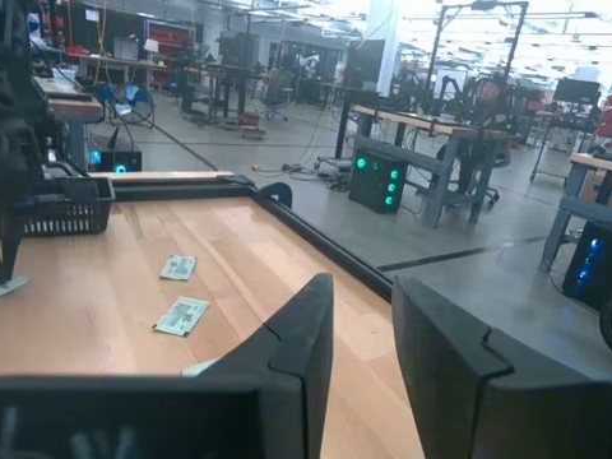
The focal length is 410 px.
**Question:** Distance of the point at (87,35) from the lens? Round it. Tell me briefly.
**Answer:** The point at (87,35) appears at a camera distance of 3.83m.

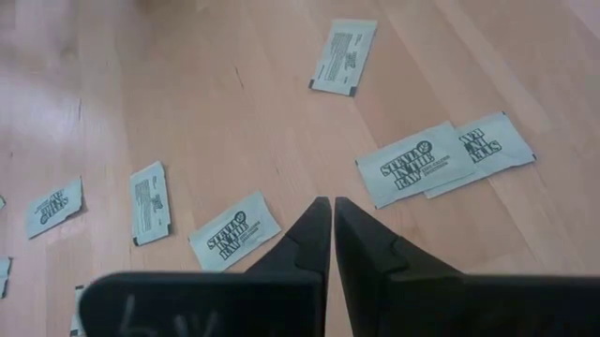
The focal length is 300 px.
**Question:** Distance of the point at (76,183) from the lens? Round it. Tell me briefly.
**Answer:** The point at (76,183) appears at a camera distance of 0.27m.

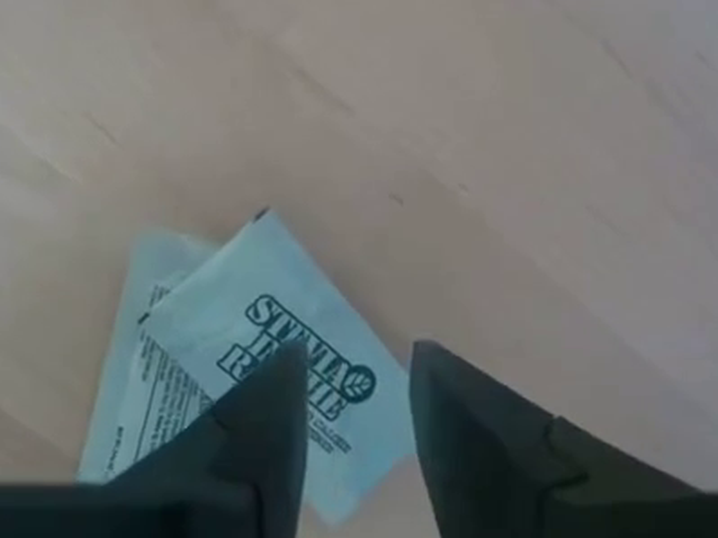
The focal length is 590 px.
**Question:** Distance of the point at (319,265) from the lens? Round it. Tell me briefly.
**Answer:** The point at (319,265) appears at a camera distance of 0.13m.

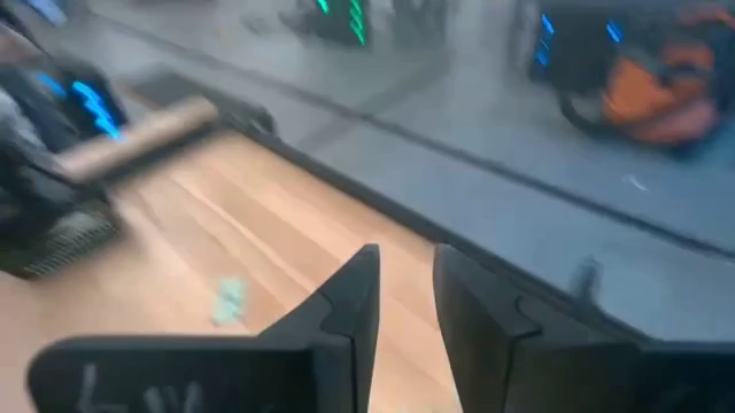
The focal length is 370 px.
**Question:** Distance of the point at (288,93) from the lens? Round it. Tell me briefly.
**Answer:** The point at (288,93) appears at a camera distance of 3.02m.

